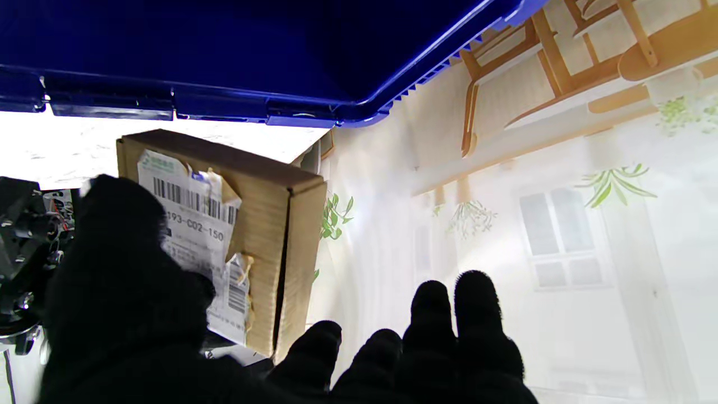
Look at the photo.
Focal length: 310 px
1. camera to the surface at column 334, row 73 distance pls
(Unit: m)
0.295 m.
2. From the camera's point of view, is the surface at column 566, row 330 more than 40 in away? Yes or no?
No.
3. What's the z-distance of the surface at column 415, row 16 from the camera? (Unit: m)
0.239 m.
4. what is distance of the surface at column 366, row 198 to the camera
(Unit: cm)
75.6 cm.
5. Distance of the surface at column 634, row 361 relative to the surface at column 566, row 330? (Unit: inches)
3.1 in.
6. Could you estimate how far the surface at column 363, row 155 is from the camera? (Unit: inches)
29.6 in.
